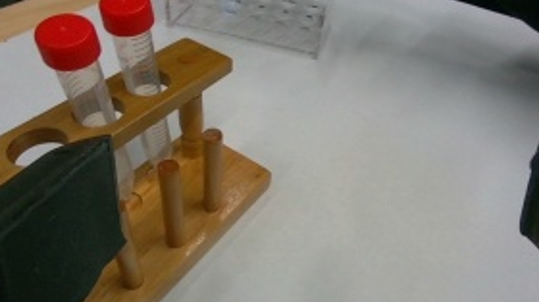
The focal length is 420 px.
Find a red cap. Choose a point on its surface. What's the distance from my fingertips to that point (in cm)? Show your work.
Where the fingertips would meet: at (316, 164), depth: about 11.4 cm
Red cap: at (126, 10), depth: about 16.6 cm
Forward = object depth - fingertip depth = 16.6 - 11.4 = 5.2 cm
Right of the fingertips: about -7.1 cm
Down from the fingertips: about -5.8 cm
Distance = sqrt(forward^2 + right^2 + down^2) = sqrt(5.2^2 + (-7.1)^2 + (-5.8)^2) = 10.5 cm
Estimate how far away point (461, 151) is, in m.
0.32
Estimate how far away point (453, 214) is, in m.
0.28
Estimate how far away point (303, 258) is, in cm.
24.0
